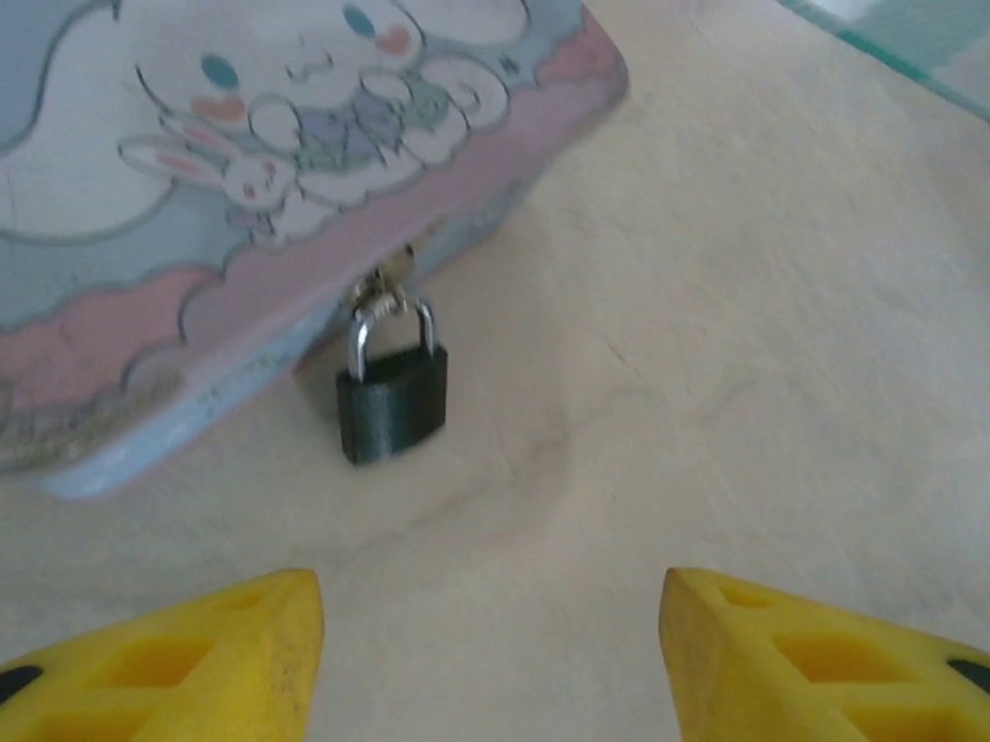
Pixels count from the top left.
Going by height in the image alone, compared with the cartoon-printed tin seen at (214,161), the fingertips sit lower.
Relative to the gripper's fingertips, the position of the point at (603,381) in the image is higher.
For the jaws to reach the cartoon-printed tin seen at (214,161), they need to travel 5 cm to the left, 6 cm up and 5 cm forward.
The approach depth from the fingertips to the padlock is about 7 cm.
